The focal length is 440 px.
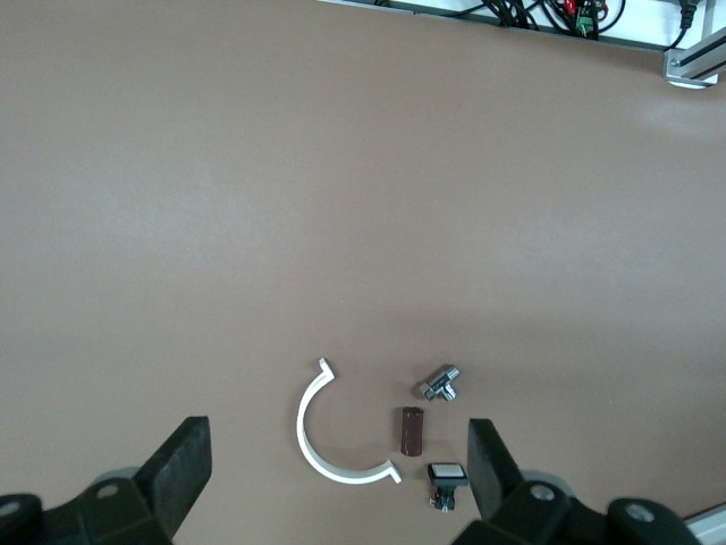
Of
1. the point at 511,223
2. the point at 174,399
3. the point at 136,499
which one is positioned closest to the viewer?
the point at 136,499

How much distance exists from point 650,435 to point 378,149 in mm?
587

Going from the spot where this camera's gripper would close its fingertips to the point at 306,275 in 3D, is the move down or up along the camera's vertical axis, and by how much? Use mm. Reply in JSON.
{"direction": "up", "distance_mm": 65}

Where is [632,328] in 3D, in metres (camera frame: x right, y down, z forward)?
(0.396, 0.076, 0.649)

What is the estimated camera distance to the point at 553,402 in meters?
0.640

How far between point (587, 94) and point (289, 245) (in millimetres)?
480

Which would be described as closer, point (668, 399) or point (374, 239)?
point (374, 239)

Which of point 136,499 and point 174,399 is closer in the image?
point 136,499

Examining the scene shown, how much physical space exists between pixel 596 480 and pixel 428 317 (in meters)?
0.358

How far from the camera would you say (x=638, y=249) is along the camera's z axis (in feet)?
2.122

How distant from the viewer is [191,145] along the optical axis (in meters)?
0.581

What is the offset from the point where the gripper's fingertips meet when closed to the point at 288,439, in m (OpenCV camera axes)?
(-0.097, 0.162, 0.440)

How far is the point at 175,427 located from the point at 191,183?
12.93 inches

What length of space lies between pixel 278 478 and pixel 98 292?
0.348 metres

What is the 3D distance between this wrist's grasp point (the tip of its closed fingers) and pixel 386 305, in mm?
450

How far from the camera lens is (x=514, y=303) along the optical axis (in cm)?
63.0

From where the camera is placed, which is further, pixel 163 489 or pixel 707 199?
pixel 707 199

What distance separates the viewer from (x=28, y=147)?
22.11 inches

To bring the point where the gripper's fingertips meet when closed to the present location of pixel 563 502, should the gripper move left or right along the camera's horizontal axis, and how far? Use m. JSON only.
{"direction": "right", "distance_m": 0.056}

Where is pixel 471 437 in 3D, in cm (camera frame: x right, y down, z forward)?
(3.5, 5.3, 14.5)

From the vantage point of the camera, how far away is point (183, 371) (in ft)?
1.931

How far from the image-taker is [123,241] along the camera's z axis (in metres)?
0.576

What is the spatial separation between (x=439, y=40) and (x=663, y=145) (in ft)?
1.200

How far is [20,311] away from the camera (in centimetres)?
56.6

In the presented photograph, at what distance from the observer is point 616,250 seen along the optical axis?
0.643 meters

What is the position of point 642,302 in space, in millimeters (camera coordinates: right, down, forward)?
(411, 38, 650)

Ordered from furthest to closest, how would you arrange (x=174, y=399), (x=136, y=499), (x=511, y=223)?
(x=511, y=223) > (x=174, y=399) > (x=136, y=499)
